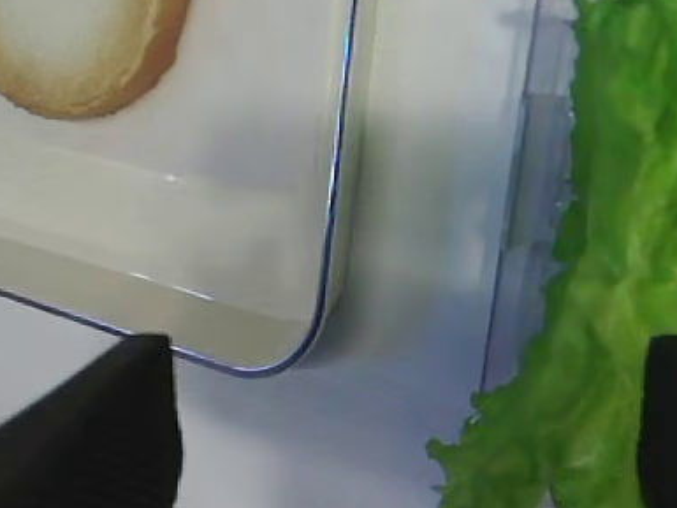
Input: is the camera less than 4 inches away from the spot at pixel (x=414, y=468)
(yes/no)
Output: No
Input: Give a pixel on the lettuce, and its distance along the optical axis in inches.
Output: (x=665, y=264), 5.6 inches
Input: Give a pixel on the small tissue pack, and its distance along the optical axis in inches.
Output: Small tissue pack not found
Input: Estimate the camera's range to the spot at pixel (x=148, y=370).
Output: About 4.4 inches
